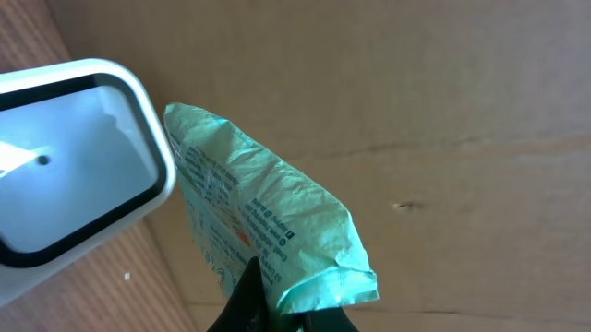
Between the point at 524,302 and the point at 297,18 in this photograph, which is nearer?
the point at 297,18

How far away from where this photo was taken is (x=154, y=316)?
0.883 feet

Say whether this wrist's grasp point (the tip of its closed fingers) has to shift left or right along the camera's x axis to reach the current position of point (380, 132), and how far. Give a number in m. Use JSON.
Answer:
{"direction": "right", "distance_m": 0.059}

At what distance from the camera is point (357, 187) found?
222 mm

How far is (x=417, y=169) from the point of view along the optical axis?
203 mm

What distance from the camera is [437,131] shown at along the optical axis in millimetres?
190

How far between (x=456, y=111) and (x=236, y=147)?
0.484 feet

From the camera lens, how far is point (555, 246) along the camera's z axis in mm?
193

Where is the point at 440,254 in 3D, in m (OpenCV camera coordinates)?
(0.110, 0.066, 0.221)

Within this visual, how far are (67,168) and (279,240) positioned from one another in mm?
129

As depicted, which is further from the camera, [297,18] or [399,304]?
[399,304]

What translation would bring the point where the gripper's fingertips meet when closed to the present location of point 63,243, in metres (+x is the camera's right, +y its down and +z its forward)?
(-0.111, 0.003, 0.049)

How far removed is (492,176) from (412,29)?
10.5 cm

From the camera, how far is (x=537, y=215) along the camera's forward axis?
0.189 m

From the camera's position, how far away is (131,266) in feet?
0.834

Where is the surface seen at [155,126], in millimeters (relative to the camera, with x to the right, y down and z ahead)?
(-81, -22, 175)

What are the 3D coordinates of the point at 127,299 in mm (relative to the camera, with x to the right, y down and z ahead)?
(-137, 112, 247)

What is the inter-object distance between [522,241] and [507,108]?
0.302ft

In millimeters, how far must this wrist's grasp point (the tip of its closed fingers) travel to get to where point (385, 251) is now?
162

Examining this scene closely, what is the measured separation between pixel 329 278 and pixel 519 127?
0.170 m

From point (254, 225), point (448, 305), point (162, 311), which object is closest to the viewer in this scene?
point (254, 225)

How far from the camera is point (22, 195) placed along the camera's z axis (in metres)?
0.131

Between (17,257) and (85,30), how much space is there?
19.2 cm

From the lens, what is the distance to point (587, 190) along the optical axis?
176 millimetres

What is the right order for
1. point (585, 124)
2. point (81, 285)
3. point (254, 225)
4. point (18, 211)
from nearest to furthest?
point (254, 225), point (18, 211), point (585, 124), point (81, 285)

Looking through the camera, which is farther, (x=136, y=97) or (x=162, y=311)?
(x=162, y=311)

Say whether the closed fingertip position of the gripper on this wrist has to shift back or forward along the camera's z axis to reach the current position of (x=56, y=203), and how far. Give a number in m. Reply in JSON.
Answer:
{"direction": "forward", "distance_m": 0.047}
